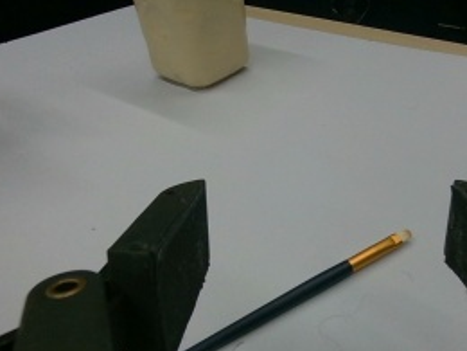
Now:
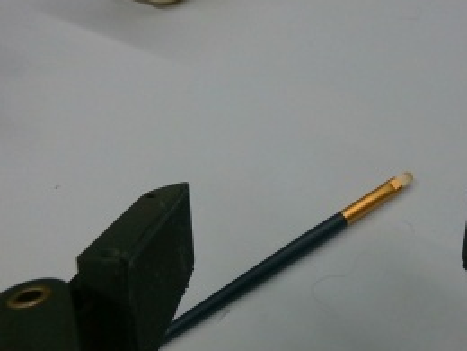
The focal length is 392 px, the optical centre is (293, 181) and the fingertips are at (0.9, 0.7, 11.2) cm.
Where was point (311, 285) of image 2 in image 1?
[318, 323]
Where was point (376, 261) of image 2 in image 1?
[378, 305]
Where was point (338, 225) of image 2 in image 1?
[345, 271]
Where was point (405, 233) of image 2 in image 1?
[405, 281]
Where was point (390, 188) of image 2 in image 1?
[391, 242]
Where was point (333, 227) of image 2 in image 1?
[340, 273]
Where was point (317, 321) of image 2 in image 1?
out of view
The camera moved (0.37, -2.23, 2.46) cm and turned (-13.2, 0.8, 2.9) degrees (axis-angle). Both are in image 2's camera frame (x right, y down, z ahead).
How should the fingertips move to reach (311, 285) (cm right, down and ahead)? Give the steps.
In image 1: (318, 323)
Lens distortion: small
With the camera's turn undone = (318, 323) rotated by (13.2, -0.8, -2.9) degrees = (316, 226)
Shift in y = 226 − 285 = -59 px
Pixels from centre = 226 − 181 = 45 px
Depth = (focal length × move down − pixels from centre × move ahead) / shift = (392 × (-2.23) − 45 × 2.46) / (-59) = (-874.16 − 110.7) / (-59) = -984.86 / (-59) = 16.7 cm
Right of the camera = (x − centre x) × depth / focal length = (311 − 293) × 16.7 / 392 = 0.8 cm
Down from the camera = (y − centre y) × depth / focal length = (285 − 181) × 16.7 / 392 = 4.4 cm
From the fingertips = (right, down, depth) − fingertips = (0.8, 4.4, 16.7) − (0.9, 0.7, 11.2) = (-0.1, 3.7, 5.5) cm
Between the fingers? no
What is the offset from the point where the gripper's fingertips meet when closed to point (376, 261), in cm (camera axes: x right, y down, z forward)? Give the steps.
In image 1: (378, 305)
Lens distortion: small
With the camera's turn undone = (378, 305) rotated by (13.2, -0.8, -2.9) degrees = (372, 207)
Shift in y = 207 − 261 = -54 px
Pixels from centre = 207 − 181 = 26 px
Depth = (focal length × move down − pixels from centre × move ahead) / shift = (392 × (-2.23) − 26 × 2.46) / (-54) = (-874.16 − 63.96) / (-54) = -938.12 / (-54) = 17.4 cm
Right of the camera = (x − centre x) × depth / focal length = (376 − 293) × 17.4 / 392 = 3.7 cm
Down from the camera = (y − centre y) × depth / focal length = (261 − 181) × 17.4 / 392 = 3.6 cm
From the fingertips = (right, down, depth) − fingertips = (3.7, 3.6, 17.4) − (0.9, 0.7, 11.2) = (2.8, 2.9, 6.2) cm
Between the fingers? no
